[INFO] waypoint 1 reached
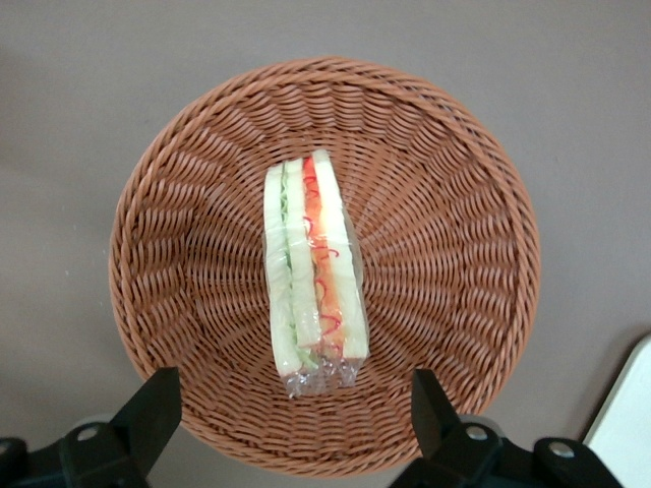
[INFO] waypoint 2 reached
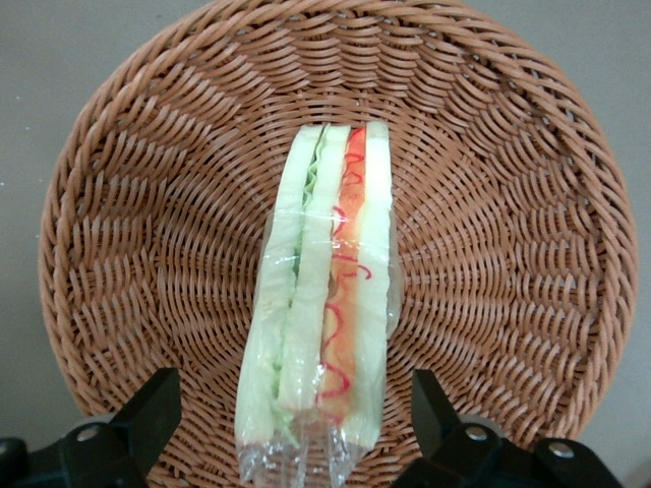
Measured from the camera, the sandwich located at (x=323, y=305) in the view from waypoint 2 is 0.143 metres away.
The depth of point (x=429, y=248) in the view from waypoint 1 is 0.304 metres.
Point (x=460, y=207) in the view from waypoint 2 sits 0.224 metres from the camera.
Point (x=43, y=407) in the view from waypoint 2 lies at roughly 0.271 metres from the camera.
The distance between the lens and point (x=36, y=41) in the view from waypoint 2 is 0.225 metres.
